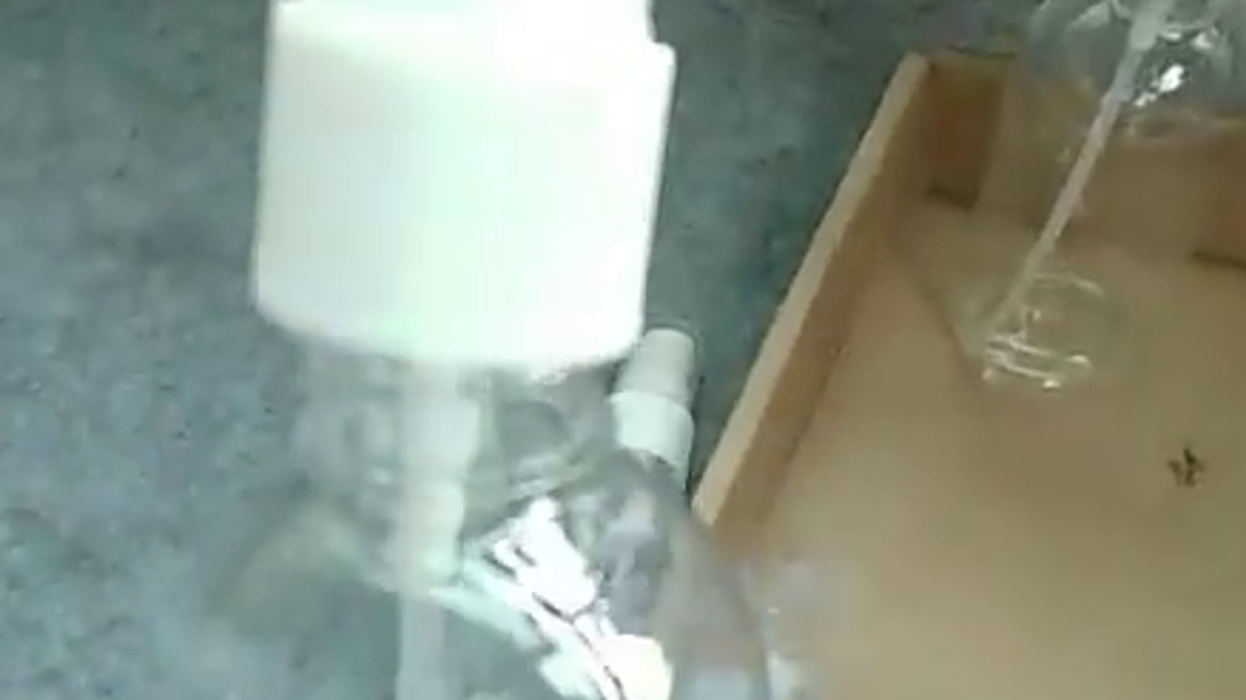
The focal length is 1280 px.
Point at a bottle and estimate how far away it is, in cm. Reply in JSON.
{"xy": [1150, 46], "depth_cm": 21.0}
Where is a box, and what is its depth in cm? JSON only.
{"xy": [1113, 644], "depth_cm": 25.4}
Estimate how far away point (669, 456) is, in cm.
26.9
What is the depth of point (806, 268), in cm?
26.0
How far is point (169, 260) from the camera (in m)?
0.340
